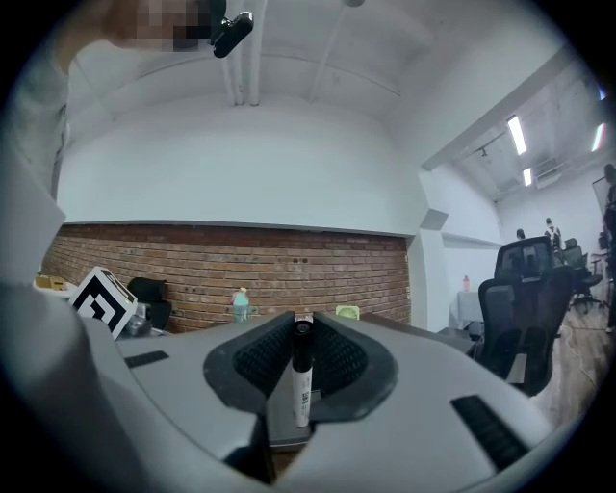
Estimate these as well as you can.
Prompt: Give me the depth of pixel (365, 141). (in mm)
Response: It's about 1372 millimetres away.

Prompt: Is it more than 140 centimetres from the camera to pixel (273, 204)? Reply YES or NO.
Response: NO

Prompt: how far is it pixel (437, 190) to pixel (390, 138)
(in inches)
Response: The distance is about 37.4 inches.

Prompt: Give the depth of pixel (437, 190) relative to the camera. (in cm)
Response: 117.3 centimetres.

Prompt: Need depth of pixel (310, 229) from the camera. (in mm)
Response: Somewhere near 1062 millimetres.

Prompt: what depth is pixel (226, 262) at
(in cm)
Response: It's roughly 94.8 centimetres from the lens.

